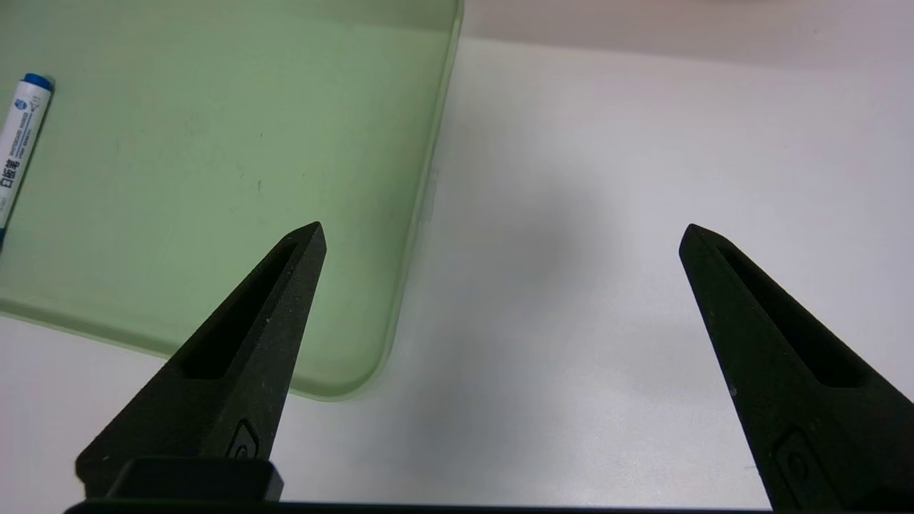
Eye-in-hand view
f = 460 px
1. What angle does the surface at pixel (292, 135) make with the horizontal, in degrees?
0°.
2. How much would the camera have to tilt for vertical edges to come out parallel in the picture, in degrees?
77°.
